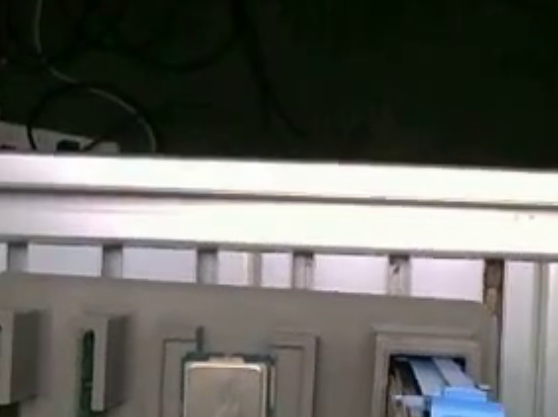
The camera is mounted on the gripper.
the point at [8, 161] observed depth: 0.348 m.
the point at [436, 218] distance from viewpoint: 0.323 m.
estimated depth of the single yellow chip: Not visible.
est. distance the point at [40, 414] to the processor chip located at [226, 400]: 0.080 m.
